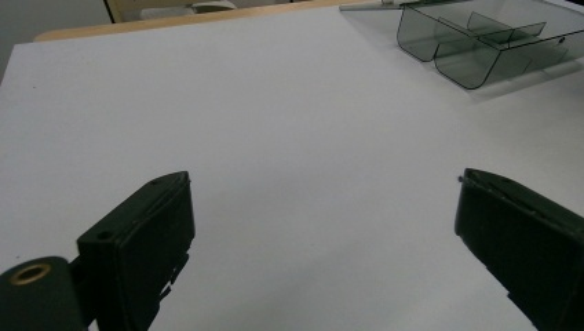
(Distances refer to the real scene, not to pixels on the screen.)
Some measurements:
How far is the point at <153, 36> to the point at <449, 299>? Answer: about 0.382 meters
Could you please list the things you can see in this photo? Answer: I can see two dark gripper fingers, a white surface, and a clear, smoky plastic object with compartments.
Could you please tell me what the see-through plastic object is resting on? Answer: On the white surface
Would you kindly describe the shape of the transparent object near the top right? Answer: It is an open, tray-like shape with rounded lower edges and thin upright dividers.
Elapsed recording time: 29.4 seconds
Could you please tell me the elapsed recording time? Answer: The elapsed recording time is 29.4 seconds.
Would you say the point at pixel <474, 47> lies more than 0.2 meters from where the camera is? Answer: yes
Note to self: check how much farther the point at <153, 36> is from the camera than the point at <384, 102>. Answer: about 0.081 meters
